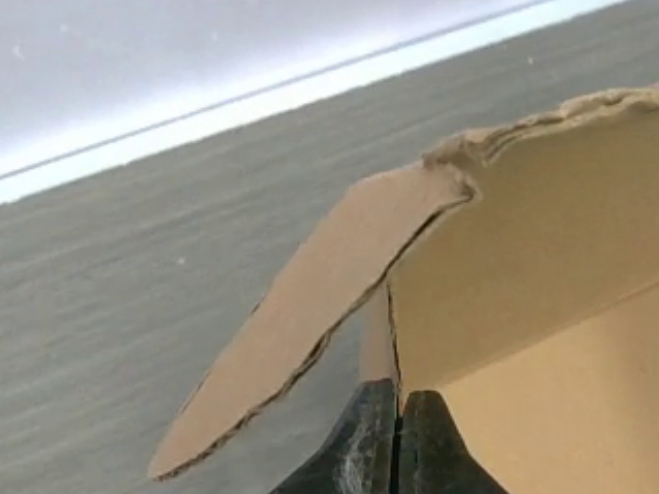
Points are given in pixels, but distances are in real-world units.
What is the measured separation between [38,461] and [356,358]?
173mm

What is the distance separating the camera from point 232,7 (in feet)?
1.469

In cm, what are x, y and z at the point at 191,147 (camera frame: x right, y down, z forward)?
(-8.1, -5.8, 49.3)

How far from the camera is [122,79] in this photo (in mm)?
471

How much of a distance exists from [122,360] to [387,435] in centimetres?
35.0

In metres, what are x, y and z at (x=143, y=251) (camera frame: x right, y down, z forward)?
(-0.104, 0.003, 0.468)

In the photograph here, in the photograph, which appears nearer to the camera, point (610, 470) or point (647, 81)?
point (610, 470)

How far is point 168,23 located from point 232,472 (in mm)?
237

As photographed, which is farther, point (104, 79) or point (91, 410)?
point (104, 79)

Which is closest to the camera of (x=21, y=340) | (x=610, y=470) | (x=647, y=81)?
(x=610, y=470)

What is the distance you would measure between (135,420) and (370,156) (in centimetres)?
19.9

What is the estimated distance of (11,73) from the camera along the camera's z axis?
0.440 metres

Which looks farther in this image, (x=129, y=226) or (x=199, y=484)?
(x=129, y=226)

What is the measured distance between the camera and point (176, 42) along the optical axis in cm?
45.9

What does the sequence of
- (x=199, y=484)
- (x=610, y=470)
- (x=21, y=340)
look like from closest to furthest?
(x=610, y=470) < (x=199, y=484) < (x=21, y=340)

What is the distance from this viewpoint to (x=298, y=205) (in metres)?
0.473

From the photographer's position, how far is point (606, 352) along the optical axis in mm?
361

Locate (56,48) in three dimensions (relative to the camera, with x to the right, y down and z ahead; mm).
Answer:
(-138, -101, 434)

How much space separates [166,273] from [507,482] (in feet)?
0.732

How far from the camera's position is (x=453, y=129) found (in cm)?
48.5

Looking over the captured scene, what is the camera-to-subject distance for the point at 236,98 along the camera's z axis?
1.648ft

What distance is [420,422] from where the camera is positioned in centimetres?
12.1

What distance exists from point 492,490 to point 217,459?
34.5 centimetres
